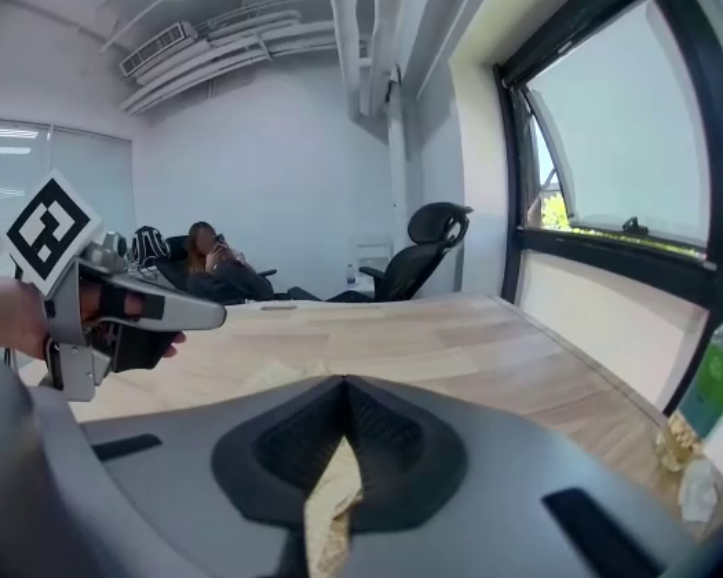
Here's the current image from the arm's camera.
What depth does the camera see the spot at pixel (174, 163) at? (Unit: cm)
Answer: The camera is 157.9cm from the spot at pixel (174, 163).
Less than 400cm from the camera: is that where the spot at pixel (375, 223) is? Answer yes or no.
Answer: Yes
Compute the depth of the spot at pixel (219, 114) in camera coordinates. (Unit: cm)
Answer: It's 146.6cm away.
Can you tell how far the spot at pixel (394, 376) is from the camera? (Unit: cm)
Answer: It's about 32.1cm away.
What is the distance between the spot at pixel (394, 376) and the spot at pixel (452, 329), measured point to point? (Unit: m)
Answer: Roughly 0.200m.
